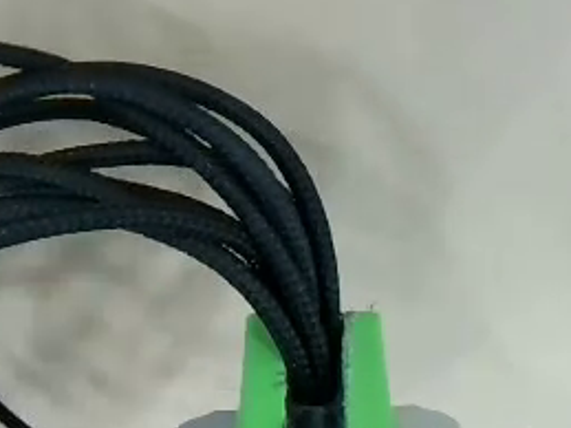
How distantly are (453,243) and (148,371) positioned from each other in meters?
0.09

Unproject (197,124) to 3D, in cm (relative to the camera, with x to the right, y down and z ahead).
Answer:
(-1.5, -1.5, 13.7)

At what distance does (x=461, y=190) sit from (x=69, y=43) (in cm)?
10.1

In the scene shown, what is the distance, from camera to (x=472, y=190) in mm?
195

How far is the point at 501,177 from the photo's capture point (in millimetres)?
194

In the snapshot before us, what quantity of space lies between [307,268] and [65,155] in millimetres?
52

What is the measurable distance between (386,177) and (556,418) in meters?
0.10

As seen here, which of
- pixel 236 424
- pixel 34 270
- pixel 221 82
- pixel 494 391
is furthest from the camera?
pixel 494 391

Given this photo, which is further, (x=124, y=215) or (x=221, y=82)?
(x=221, y=82)

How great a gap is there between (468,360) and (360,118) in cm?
7.9

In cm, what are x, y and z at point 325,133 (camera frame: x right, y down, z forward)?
(0.9, -1.9, 18.8)

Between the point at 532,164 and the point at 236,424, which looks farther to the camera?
the point at 532,164

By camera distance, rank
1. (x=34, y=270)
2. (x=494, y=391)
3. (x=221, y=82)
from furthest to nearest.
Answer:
(x=494, y=391), (x=34, y=270), (x=221, y=82)

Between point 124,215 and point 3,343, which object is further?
point 3,343

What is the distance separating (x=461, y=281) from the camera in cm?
20.7

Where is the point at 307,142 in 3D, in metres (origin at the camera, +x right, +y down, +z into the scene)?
(0.005, -0.017, 0.188)

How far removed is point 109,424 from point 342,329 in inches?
4.38

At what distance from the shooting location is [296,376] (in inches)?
5.62

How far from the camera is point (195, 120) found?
0.14m

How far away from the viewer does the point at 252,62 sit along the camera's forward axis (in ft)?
0.59

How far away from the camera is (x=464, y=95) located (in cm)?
18.4

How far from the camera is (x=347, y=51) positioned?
0.586ft

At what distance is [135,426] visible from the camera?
226 mm
